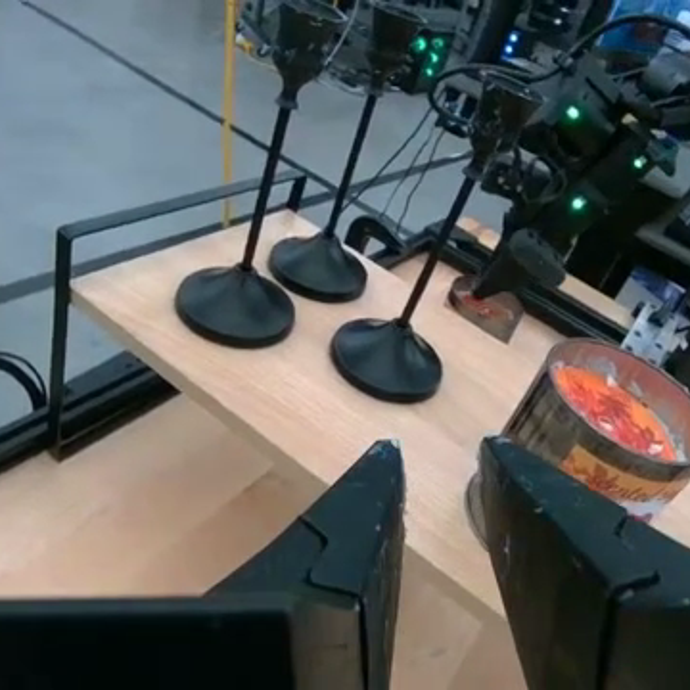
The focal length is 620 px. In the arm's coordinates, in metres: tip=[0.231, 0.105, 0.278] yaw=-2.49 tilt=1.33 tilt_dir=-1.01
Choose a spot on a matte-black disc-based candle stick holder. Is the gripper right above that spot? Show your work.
Matte-black disc-based candle stick holder: pixel (234, 307)
Going straight down, the gripper lands: below the picture
Offset right in the picture ≈ -0.055 m
Offset up in the picture ≈ 0.215 m
Picture right, in the arm's axes = (cos(yaw), sin(yaw)) = (cos(-2.49), sin(-2.49)) = (-0.795, -0.606)
Picture up, in the arm's axes = (-sin(yaw), cos(yaw)) = (0.606, -0.795)
Move = offset right * picture right + offset up * picture up = -0.055 * (-0.795, -0.606) + 0.215 * (0.606, -0.795) = (0.174, -0.138) m
New position = tip + move = (0.231, 0.105) + (0.174, -0.138) = (0.405, -0.033) m
Length of the move = sqrt(0.174^2 + (-0.138)^2) = 0.222 m
Lined up (within 0.02 m)? 0.222 >= 0.02, so no
